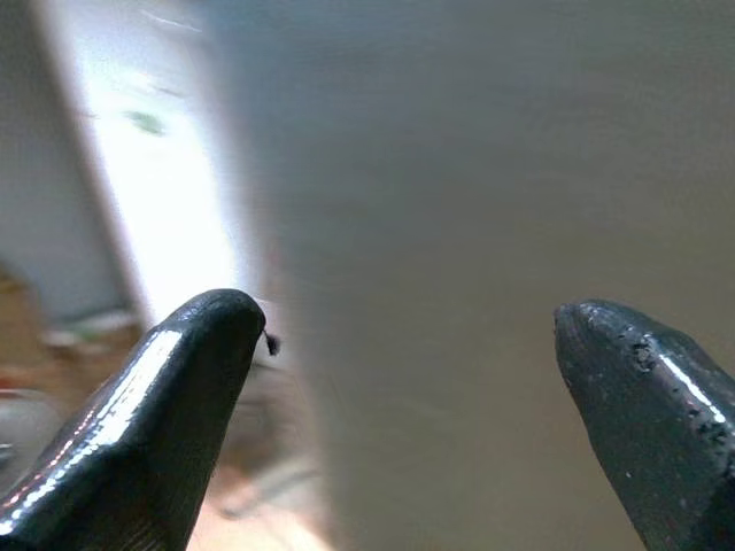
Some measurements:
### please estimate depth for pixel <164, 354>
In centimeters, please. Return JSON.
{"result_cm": 6.9}

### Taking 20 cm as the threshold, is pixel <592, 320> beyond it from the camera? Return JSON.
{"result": false}

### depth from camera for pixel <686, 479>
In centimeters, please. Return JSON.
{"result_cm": 6.3}

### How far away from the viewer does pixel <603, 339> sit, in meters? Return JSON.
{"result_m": 0.082}

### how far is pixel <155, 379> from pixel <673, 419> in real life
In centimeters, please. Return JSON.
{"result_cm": 7.2}

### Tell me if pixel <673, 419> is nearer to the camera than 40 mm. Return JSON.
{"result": false}

